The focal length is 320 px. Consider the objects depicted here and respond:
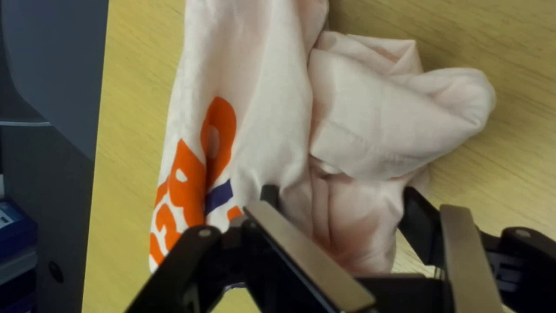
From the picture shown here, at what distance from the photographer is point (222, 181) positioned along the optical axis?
18.2 centimetres

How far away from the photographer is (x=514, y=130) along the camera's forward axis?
0.16m

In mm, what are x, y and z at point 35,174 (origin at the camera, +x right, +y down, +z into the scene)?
(-2146, 142, 2807)

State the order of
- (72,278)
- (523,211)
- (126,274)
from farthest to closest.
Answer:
(72,278)
(126,274)
(523,211)

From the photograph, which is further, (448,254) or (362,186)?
(362,186)

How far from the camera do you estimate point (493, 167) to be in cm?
17.2

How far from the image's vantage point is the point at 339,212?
0.16 meters

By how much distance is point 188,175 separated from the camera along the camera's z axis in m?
0.18

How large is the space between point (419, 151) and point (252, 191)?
0.08 meters

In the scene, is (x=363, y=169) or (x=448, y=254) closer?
(x=448, y=254)

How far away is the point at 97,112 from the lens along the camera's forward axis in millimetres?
669

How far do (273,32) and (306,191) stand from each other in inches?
3.20

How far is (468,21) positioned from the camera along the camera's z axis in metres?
0.16

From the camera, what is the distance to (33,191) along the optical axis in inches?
114.90

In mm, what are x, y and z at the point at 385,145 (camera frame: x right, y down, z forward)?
(47, -6, 141)

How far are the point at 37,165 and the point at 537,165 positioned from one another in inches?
134.46

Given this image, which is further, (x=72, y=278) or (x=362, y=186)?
(x=72, y=278)

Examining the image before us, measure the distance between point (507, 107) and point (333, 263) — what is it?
136 mm

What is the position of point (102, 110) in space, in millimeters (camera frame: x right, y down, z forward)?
(-184, -49, 330)

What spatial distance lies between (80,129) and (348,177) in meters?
0.74

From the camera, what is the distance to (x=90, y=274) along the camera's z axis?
442mm

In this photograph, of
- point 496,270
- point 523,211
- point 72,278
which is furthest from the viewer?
point 72,278

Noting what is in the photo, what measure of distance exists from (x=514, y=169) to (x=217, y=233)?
0.16 meters
